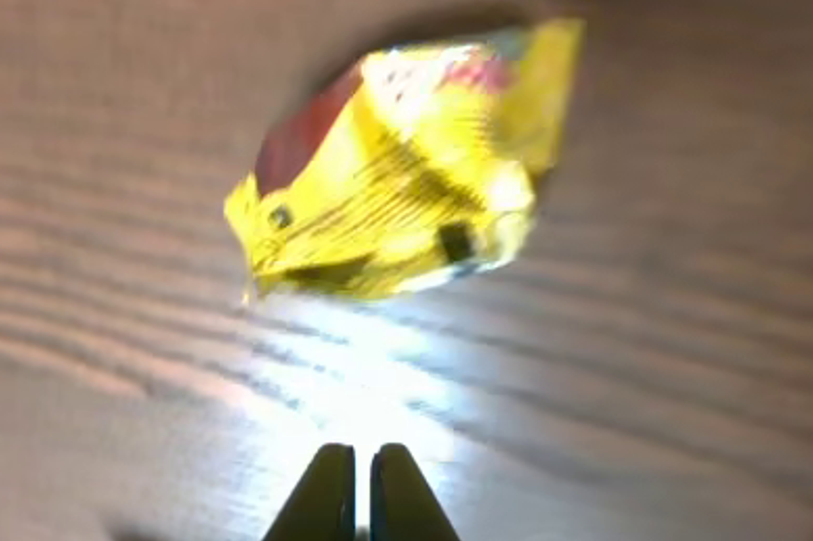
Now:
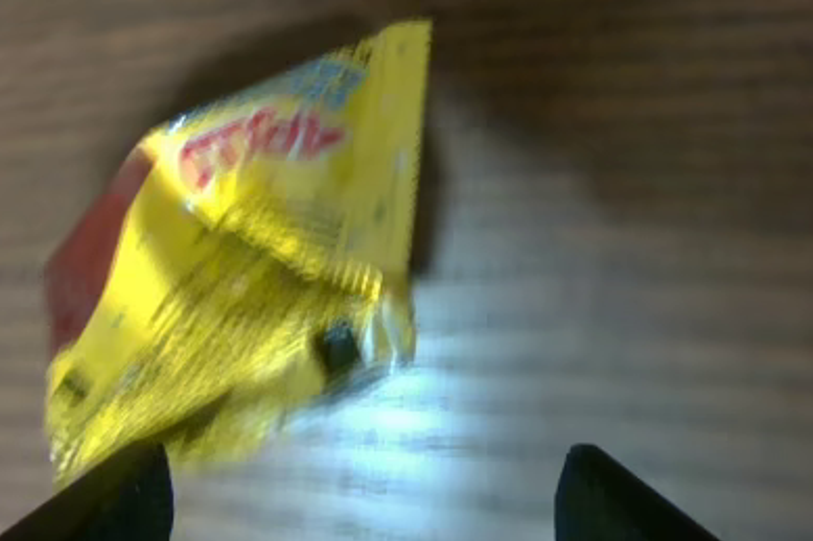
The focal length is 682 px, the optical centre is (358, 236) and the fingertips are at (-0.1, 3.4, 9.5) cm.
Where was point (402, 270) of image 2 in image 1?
[529, 191]
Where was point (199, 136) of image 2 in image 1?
[404, 67]
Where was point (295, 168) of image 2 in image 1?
[475, 98]
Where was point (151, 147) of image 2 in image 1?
[366, 66]
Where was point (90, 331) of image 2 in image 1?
[301, 179]
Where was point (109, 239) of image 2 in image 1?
[327, 120]
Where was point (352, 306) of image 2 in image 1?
[473, 215]
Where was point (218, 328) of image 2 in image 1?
[388, 202]
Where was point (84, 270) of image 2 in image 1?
[304, 137]
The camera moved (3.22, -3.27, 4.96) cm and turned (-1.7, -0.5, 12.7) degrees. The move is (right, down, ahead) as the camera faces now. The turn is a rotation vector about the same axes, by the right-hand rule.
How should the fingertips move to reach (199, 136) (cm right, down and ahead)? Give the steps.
Same point in image 1: (404, 67)
Lens distortion: small
Corrected for the turn = (404, 67) rotated by (1.7, 0.5, -12.7) degrees = (369, 39)
Disparity in x = 369 - 199 = 170 px
Pixels from centre = 369 - 358 = 11 px
Depth = (focal length · move right - pixels from centre · move ahead) / disparity = (682 · 3.22 - 11 · 4.96) / 170 = (2196.04 - 54.56) / 170 = 2141.48 / 170 = 12.6 cm
Right of the camera = (x - centre x) · depth / focal length = (199 - 358) · 12.6 / 682 = -2.9 cm
Down from the camera = (y - centre y) · depth / focal length = (136 - 236) · 12.6 / 682 = -1.8 cm
Offset = (right, down, depth) - fingertips = (-2.9, -1.8, 12.6) - (-0.1, 3.4, 9.5) = (-2.8, -5.2, 3.1) cm
Between the fingers? no
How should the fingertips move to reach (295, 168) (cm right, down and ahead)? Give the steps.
Same point in image 1: (475, 98)
Lens distortion: small
Corrected for the turn = (475, 98) rotated by (1.7, 0.5, -12.7) degrees = (446, 53)
Disparity in x = 446 - 295 = 151 px
Pixels from centre = 446 - 358 = 88 px
Depth = (focal length · move right - pixels from centre · move ahead) / disparity = (682 · 3.22 - 88 · 4.96) / 151 = (2196.04 - 436.48) / 151 = 1759.56 / 151 = 11.7 cm
Right of the camera = (x - centre x) · depth / focal length = (295 - 358) · 11.7 / 682 = -1.1 cm
Down from the camera = (y - centre y) · depth / focal length = (168 - 236) · 11.7 / 682 = -1.2 cm
Offset = (right, down, depth) - fingertips = (-1.1, -1.2, 11.7) - (-0.1, 3.4, 9.5) = (-1.0, -4.6, 2.2) cm
Between the fingers? no
